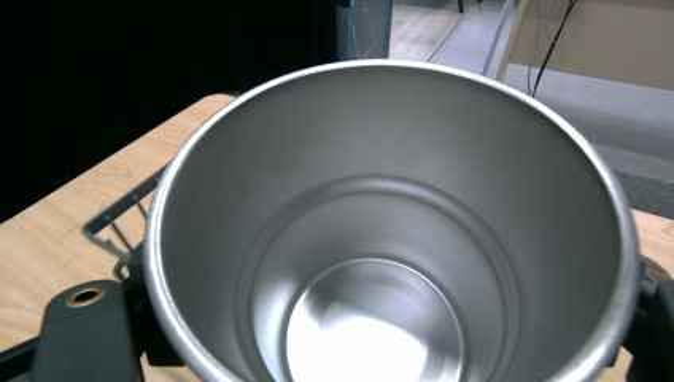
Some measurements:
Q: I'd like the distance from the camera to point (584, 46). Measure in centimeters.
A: Approximately 126 centimeters.
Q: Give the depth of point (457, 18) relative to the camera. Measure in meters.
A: 2.58 meters or so.
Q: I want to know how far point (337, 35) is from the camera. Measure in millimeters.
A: Close to 1345 millimeters.
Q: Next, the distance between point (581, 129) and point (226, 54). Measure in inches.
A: Somewhere around 62 inches.
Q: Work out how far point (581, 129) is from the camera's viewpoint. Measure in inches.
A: It's 62 inches away.
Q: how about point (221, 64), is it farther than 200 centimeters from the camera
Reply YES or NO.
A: NO
